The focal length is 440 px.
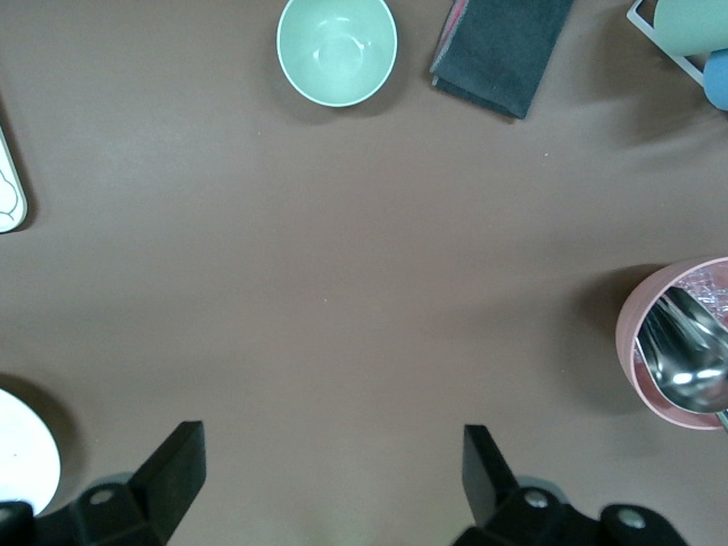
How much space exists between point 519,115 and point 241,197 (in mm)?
332

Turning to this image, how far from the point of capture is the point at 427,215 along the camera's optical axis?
529 mm

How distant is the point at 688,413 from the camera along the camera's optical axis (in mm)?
497

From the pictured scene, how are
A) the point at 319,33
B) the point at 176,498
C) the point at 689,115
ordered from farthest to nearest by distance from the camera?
1. the point at 689,115
2. the point at 319,33
3. the point at 176,498

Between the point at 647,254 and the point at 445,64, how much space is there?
337 millimetres

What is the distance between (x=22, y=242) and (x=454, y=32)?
0.566 metres

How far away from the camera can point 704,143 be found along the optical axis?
50.8 cm

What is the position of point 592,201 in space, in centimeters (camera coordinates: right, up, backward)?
(26.9, 8.7, -52.4)

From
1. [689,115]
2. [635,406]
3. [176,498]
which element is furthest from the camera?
[635,406]

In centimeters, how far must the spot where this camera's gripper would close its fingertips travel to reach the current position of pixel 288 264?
39.5

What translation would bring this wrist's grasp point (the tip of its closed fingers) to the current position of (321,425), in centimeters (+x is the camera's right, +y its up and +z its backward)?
(-5.1, -14.4, -42.9)

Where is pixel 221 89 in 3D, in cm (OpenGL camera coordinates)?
(-16.5, 21.1, -49.7)

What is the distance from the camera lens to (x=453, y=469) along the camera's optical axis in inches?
23.89

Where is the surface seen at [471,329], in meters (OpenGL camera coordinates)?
(0.133, -0.069, -0.561)

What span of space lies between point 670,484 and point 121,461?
76.8 cm

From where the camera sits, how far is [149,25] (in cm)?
48.2

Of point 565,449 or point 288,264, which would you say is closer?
point 288,264

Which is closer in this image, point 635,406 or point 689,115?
point 689,115

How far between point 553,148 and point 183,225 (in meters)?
0.449

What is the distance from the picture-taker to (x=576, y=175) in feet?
1.696

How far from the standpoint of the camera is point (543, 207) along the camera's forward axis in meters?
0.525

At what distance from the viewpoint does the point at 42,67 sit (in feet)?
1.617

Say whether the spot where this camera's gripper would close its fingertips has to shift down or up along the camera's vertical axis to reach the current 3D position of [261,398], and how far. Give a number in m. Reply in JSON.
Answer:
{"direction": "down", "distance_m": 0.105}

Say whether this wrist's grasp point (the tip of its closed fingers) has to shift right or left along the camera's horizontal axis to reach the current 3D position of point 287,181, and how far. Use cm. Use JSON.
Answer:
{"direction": "left", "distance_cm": 8.3}

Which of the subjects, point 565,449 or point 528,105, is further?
point 565,449

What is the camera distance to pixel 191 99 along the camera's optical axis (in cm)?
50.0

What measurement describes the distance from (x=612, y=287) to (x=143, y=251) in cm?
58.4
